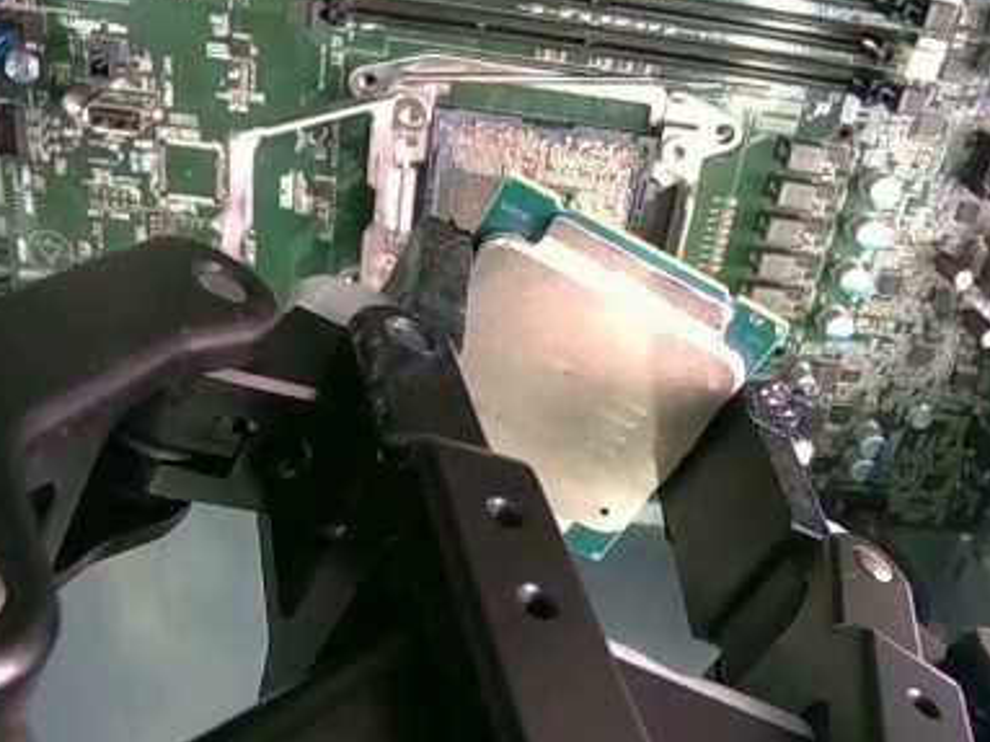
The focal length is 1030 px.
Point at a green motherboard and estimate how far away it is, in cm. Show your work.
Pixel: (719, 16)
Opposite edges: (3, 160), (968, 160)
Size in pixels = 968 - 3 = 965 px
True size: about 25.9 cm
Depth = focal length * true size / size in pixels = 1030 * 25.9 / 965 = 27.6 cm
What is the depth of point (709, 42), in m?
0.26
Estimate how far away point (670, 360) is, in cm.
14.2
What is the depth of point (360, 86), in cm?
26.3
